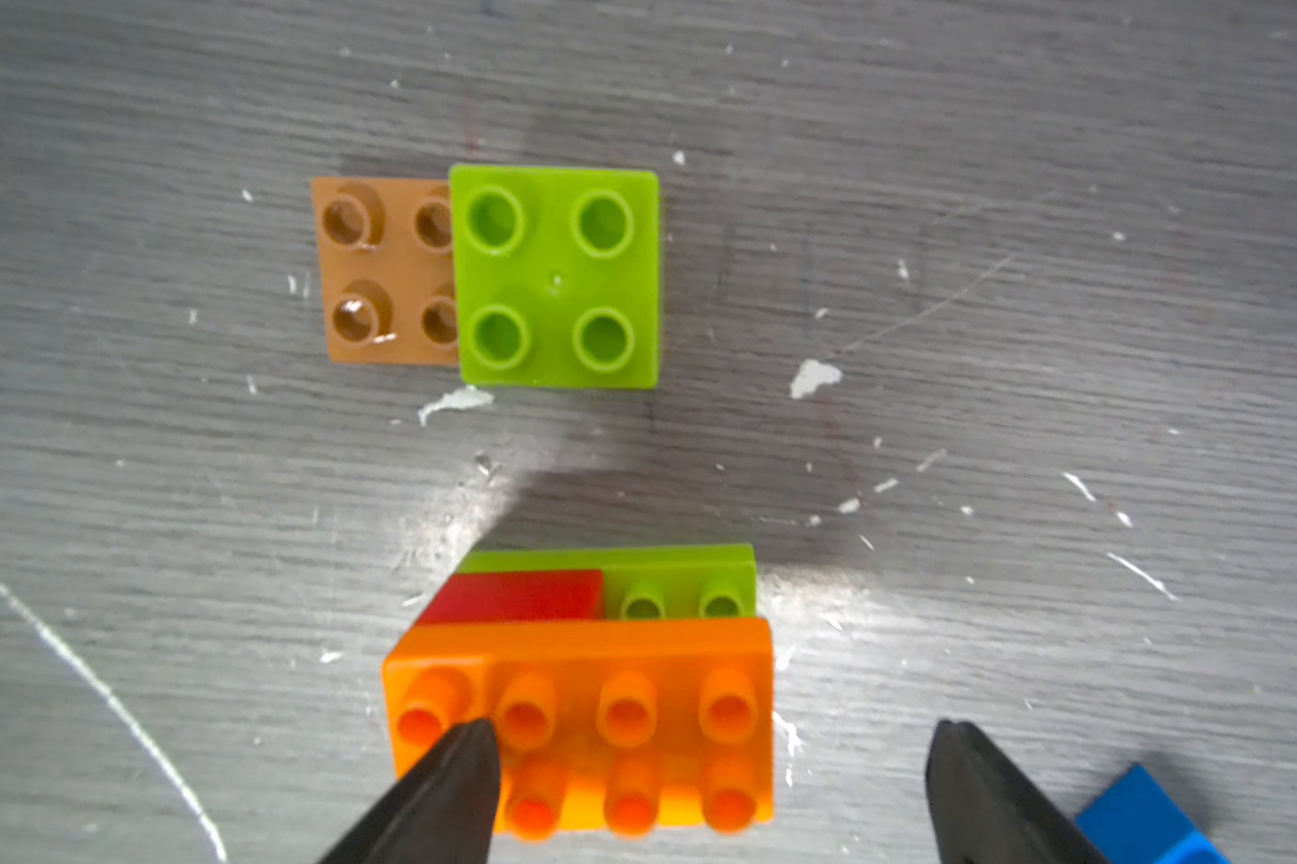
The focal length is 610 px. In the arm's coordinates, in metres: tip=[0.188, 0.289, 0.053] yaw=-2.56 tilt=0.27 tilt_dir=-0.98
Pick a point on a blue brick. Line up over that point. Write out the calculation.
Blue brick: pixel (1132, 823)
Spot straight below the gripper: (738, 749)
Gap right in the image ≈ 0.091 m
Gap up in the image ≈ -0.047 m
Image right, in the arm's axes = (cos(yaw), sin(yaw)) = (cos(-2.56), sin(-2.56)) = (-0.836, -0.549)
Image up, in the arm's axes = (-sin(yaw), cos(yaw)) = (0.549, -0.836)
Move = gap right · image right + gap up · image up = 0.091 · (-0.836, -0.549) + (-0.047) · (0.549, -0.836) = (-0.102, -0.011) m
New position = tip + move = (0.188, 0.289) + (-0.102, -0.011) = (0.086, 0.278) m
Distance to move = √((-0.102)² + (-0.011)²) = 0.103 m
Lined up to begin with (within 0.02 m)? 0.103 ≥ 0.02, so no
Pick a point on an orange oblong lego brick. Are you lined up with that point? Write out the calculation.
Orange oblong lego brick: pixel (626, 710)
Spot straight below the gripper: (738, 749)
Gap right in the image ≈ -0.016 m
Gap up in the image ≈ 0.006 m
Image right, in the arm's axes = (cos(yaw), sin(yaw)) = (cos(-2.56), sin(-2.56)) = (-0.836, -0.549)
Image up, in the arm's axes = (-sin(yaw), cos(yaw)) = (0.549, -0.836)
Move = gap right · image right + gap up · image up = -0.016 · (-0.836, -0.549) + 0.006 · (0.549, -0.836) = (0.017, 0.004) m
New position = tip + move = (0.188, 0.289) + (0.017, 0.004) = (0.205, 0.293) m
Distance to move = √(0.017² + 0.004²) = 0.017 m
Lined up (within 0.02 m)? 0.017 < 0.02, so yes
